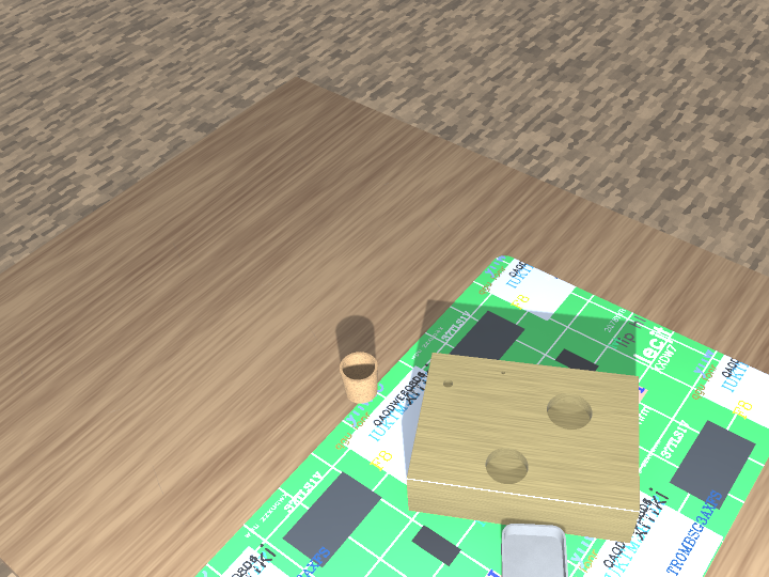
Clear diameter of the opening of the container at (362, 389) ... 3.6 centimeters
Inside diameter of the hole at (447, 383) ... 1.0 centimeters
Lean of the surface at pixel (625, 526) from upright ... 0°
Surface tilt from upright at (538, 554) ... 90°
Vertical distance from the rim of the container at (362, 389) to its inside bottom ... 3.9 centimeters
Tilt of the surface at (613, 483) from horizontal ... 0°
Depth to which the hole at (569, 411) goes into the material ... 1.6 centimeters
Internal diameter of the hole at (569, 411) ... 4.5 centimeters
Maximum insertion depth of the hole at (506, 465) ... 1.3 centimeters
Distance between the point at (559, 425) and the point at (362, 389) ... 21.1 centimeters
